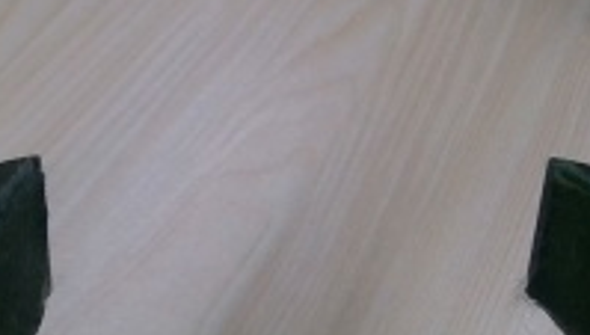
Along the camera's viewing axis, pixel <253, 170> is 0.233 meters out.
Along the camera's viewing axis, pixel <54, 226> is 0.213 meters out.
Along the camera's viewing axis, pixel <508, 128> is 0.254 meters out.
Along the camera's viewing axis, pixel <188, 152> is 0.233 meters out.
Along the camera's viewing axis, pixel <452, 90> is 0.260 meters out.
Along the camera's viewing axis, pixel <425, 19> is 0.278 meters out.
